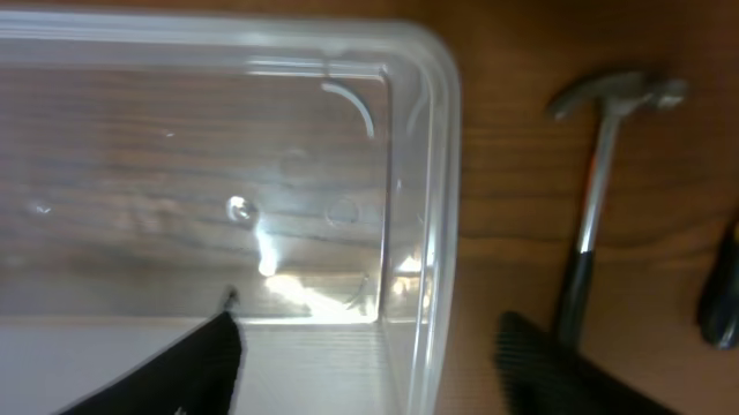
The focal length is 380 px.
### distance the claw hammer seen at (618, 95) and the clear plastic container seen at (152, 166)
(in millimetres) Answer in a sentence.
Measured in 3D, the distance from the claw hammer seen at (618, 95) to the clear plastic container seen at (152, 166) is 259 millimeters.

